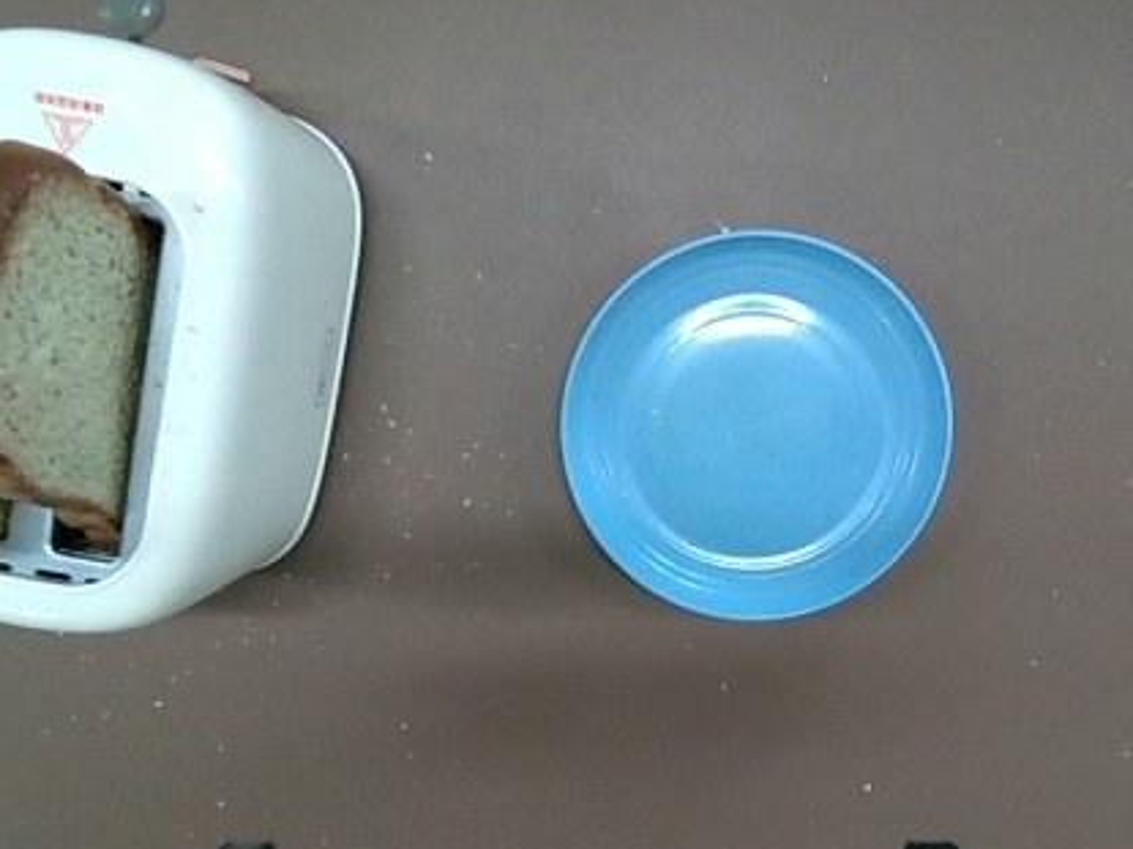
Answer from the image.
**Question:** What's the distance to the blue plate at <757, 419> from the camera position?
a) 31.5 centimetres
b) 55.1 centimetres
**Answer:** b

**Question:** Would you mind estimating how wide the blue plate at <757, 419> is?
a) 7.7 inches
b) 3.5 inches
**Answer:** a

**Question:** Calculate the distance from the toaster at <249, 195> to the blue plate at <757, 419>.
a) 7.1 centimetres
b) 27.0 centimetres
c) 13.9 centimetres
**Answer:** b

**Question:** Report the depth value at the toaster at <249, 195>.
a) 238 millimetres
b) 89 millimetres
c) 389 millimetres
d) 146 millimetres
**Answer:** c

